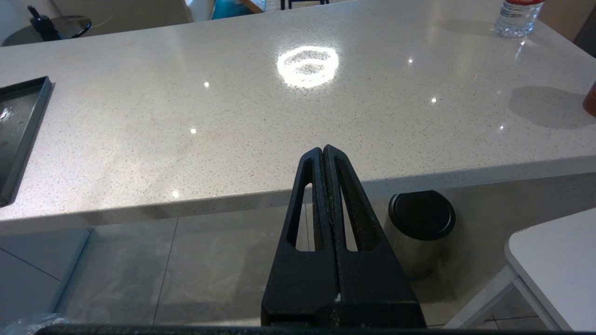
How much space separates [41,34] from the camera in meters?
1.488

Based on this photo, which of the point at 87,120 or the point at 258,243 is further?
the point at 258,243

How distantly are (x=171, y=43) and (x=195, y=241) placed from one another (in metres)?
0.854

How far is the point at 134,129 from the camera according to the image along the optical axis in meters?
0.519

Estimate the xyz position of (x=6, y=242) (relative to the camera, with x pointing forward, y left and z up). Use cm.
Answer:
(94.8, 94.3, -23.2)

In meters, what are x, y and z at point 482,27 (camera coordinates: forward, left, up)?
(0.626, -0.388, 0.303)

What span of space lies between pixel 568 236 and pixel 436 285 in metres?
0.748

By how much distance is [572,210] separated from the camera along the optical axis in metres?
0.565

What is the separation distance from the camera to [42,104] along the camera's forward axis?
59.3 centimetres

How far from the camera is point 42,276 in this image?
105.8 centimetres

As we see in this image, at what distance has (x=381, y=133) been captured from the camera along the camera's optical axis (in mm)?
448

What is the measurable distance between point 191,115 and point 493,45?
59.3 centimetres

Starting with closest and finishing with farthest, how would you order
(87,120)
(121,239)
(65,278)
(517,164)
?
(517,164)
(87,120)
(65,278)
(121,239)

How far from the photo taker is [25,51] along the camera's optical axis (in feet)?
2.561

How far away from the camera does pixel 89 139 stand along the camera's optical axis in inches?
20.17

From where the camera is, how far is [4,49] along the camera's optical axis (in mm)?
803

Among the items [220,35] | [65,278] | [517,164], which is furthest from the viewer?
[65,278]

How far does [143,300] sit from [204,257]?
10.68 inches

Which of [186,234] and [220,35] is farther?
[186,234]

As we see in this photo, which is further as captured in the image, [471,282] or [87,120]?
[471,282]

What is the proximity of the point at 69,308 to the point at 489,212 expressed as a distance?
1518 mm

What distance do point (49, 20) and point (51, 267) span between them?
1.236 metres

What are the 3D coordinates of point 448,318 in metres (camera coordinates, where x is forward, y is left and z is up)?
(1.006, -0.505, -0.506)
